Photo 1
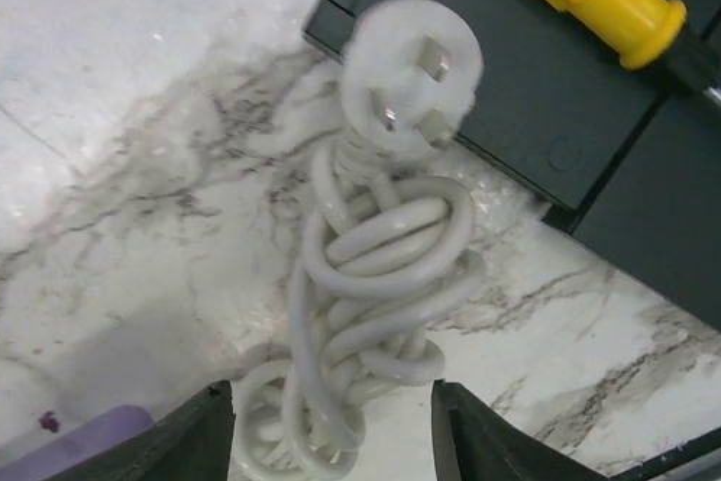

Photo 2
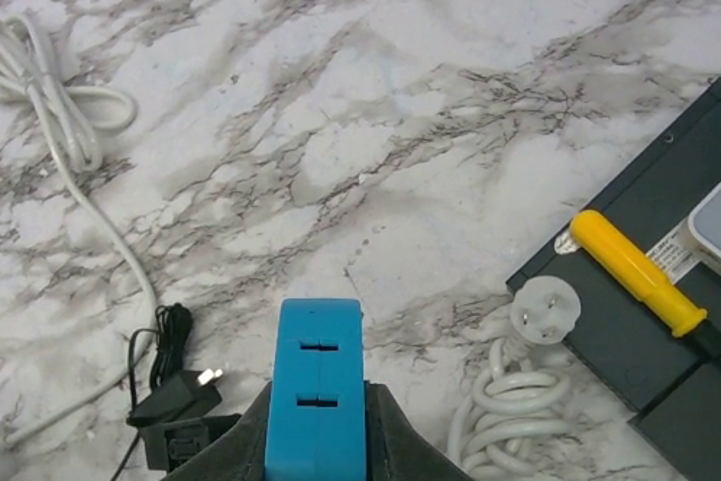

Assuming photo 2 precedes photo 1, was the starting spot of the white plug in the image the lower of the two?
yes
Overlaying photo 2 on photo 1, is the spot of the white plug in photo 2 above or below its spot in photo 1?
below
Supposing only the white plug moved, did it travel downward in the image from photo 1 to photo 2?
yes
